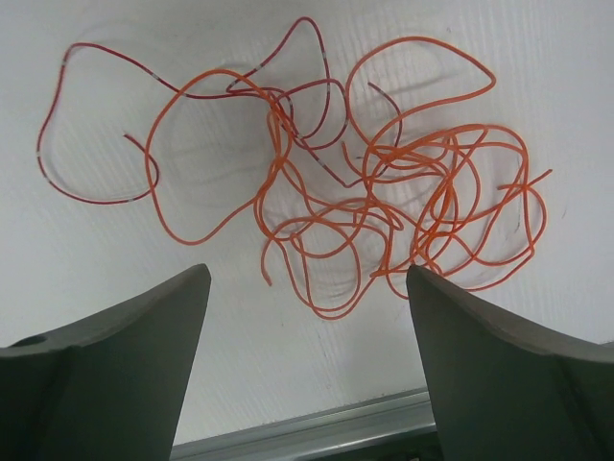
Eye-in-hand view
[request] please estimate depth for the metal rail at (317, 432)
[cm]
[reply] Somewhere near 30.0 centimetres.
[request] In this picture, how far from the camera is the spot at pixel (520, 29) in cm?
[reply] It's 18.2 centimetres away.
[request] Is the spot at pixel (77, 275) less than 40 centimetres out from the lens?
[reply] yes
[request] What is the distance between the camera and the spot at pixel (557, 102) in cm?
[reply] The camera is 19.6 centimetres from the spot at pixel (557, 102).
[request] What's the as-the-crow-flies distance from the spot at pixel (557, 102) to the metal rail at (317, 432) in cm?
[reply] Somewhere around 28.1 centimetres.
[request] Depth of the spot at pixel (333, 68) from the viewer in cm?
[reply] Depth: 18.9 centimetres.
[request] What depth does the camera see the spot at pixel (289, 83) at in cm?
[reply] 19.2 centimetres or so.
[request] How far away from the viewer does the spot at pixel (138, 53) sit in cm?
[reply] Its depth is about 18.6 centimetres.
